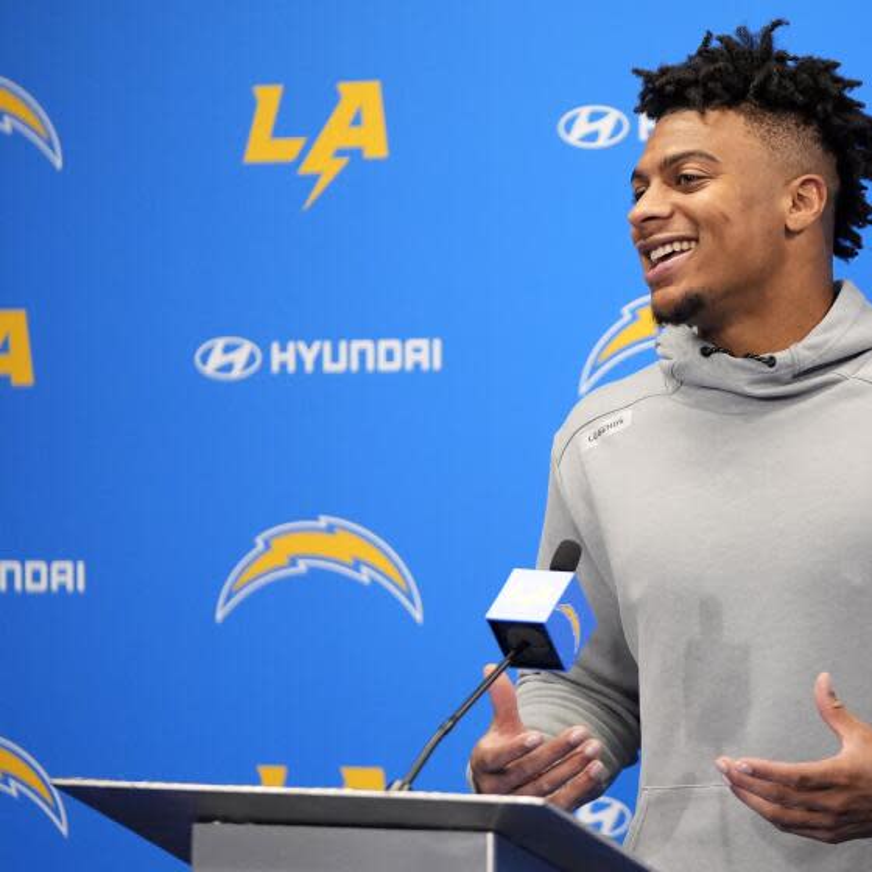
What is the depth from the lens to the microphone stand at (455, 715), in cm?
506.1
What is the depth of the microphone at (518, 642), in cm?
509.2
